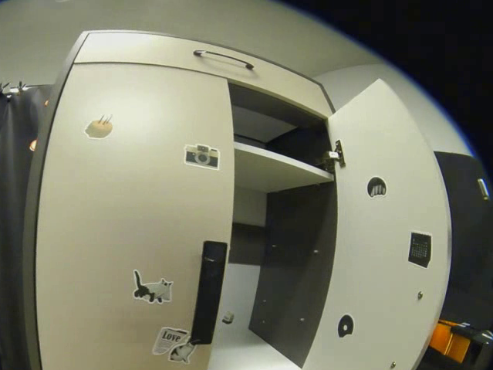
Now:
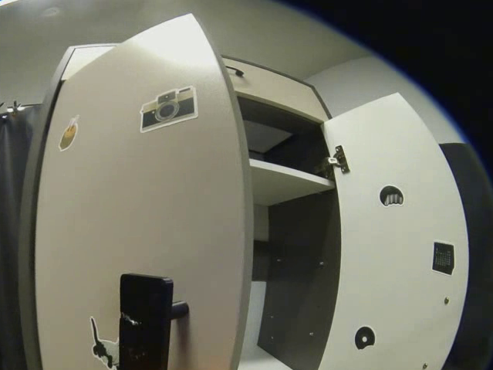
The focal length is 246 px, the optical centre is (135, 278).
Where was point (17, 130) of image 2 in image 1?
[20, 109]
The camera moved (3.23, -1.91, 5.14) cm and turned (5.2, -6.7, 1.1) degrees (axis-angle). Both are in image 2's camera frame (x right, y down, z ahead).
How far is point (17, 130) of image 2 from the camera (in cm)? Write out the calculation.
Match in image 1: (20, 109)
Lens distortion: too large to triangulate
Depth ≈ 34.7 cm
